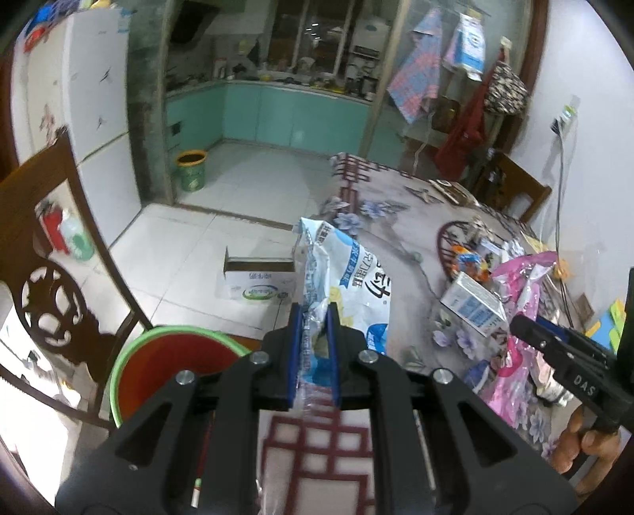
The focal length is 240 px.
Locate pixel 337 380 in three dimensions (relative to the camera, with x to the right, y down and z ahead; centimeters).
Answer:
(0.7, 4.3, 7.1)

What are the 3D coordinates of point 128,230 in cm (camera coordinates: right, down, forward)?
(-126.5, -12.4, 129.3)

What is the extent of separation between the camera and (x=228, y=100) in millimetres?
2230

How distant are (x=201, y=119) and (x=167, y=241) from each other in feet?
4.443

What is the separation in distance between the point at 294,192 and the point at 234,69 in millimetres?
1958

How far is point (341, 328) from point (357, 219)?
40.2 centimetres

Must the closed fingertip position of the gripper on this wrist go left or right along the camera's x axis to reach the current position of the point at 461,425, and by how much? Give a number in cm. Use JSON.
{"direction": "right", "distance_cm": 3.8}

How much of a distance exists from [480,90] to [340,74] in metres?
2.179

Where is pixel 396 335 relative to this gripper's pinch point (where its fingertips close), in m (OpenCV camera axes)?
(0.110, 0.082, 0.172)

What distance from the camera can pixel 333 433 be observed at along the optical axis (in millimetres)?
197

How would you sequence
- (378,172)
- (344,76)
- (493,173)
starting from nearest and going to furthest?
(378,172), (493,173), (344,76)

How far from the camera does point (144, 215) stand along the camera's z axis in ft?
4.656

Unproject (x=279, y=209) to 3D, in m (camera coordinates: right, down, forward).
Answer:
(-0.258, -0.283, 1.745)

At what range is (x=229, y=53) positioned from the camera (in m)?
2.202

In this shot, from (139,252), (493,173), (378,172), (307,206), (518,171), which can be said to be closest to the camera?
(378,172)

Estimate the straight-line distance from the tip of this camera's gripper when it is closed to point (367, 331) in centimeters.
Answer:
3.3

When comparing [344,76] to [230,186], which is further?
[344,76]

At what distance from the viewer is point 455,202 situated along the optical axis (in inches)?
26.37

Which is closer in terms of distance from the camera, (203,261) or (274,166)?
(203,261)

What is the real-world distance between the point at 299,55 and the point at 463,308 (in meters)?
3.169

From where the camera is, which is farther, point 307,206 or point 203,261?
point 307,206

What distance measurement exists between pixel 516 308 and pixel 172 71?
2401 millimetres

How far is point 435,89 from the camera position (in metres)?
0.831

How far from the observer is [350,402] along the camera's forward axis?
0.065m

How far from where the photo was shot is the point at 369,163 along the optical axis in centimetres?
74.0

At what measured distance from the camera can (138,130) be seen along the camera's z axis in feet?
3.850

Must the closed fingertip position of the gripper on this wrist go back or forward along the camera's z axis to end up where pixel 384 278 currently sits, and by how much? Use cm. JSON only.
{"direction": "forward", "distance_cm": 2.3}
